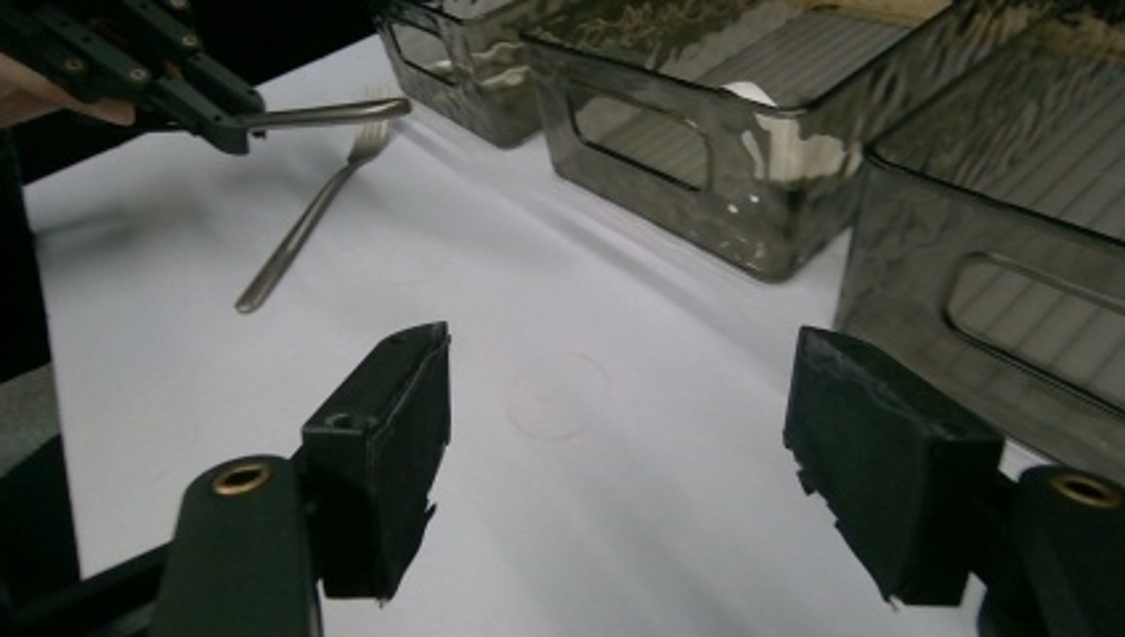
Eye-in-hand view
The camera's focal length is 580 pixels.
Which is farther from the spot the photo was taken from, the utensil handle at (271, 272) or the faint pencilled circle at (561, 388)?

The utensil handle

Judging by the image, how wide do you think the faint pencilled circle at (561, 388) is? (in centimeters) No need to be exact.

Roughly 4 cm

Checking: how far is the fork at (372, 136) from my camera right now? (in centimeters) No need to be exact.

Roughly 39 cm

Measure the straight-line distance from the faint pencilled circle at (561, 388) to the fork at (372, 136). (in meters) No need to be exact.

Roughly 0.26 m

